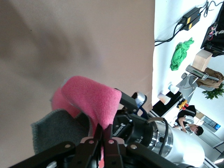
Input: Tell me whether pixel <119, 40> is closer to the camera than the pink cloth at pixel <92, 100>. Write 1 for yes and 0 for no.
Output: 0
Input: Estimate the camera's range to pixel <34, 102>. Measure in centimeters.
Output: 43.7 centimeters
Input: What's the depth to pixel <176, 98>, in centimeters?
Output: 165.5 centimeters
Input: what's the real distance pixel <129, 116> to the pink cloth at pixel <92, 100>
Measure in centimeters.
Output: 11.8 centimeters
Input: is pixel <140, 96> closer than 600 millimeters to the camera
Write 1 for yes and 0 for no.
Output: 1
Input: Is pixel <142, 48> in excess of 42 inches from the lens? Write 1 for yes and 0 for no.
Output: 0
